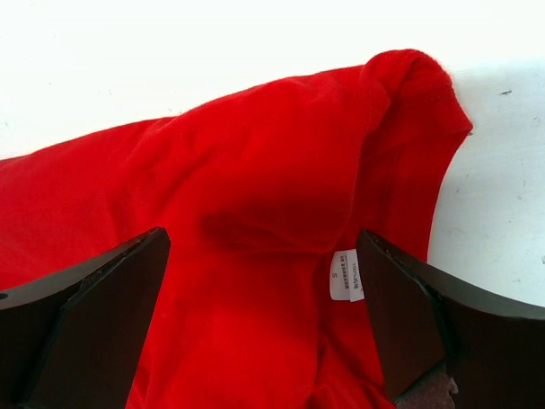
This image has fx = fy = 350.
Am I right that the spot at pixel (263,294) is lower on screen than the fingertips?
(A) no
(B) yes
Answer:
(B)
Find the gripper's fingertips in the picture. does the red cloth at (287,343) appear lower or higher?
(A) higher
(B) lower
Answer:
(B)
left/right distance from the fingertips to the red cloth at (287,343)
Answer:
right 1.3 cm
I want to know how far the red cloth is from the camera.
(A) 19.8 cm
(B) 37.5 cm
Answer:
(A)
